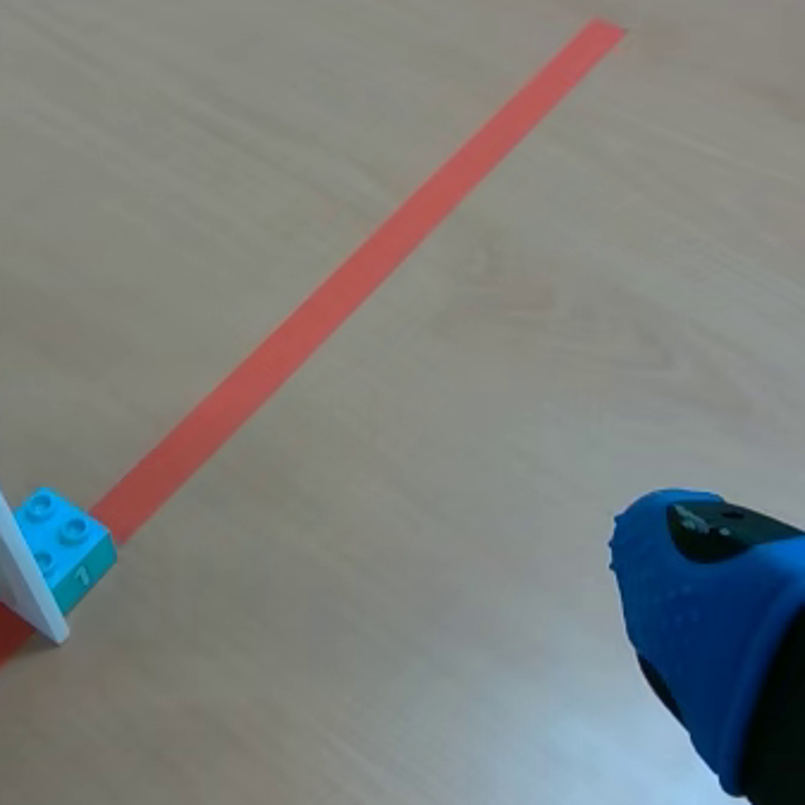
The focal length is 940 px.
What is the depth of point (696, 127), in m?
0.456
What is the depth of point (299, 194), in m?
0.433
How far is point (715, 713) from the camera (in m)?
0.095
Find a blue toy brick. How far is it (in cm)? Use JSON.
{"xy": [72, 543], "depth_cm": 32.0}
